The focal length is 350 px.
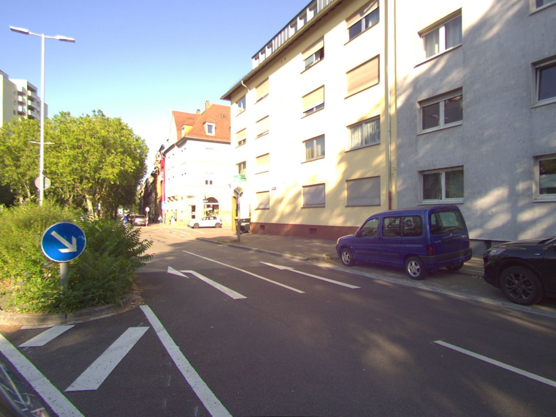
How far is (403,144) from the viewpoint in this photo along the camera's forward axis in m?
14.5

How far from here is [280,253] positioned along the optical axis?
46.9 ft

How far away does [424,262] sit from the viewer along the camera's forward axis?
8.39 m

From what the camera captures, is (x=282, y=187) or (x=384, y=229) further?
(x=282, y=187)

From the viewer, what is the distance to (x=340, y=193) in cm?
1823

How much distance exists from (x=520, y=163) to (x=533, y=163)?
34 centimetres

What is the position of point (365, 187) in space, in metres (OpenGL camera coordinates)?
(4.26, 1.00, -16.77)

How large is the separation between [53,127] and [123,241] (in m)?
44.3

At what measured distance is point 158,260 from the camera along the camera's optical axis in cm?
1186

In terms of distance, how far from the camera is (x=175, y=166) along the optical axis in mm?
50401

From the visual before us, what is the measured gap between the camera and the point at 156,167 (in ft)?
226

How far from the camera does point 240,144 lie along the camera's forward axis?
1207 inches

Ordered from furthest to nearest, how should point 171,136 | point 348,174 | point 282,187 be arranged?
point 171,136 > point 282,187 > point 348,174

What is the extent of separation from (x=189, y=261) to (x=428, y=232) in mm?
7646

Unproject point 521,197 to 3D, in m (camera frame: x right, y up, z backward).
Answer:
(7.50, 0.32, -10.53)

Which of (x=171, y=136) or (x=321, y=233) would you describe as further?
(x=171, y=136)

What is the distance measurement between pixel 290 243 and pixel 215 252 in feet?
16.7

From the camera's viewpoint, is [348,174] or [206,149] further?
[206,149]

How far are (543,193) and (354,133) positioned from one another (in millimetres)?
9104

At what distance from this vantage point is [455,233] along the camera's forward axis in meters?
8.54

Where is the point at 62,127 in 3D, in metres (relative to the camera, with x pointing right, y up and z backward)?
(-25.56, 9.35, -41.53)

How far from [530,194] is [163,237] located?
977 inches

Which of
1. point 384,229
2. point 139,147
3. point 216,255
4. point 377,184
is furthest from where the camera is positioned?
point 139,147
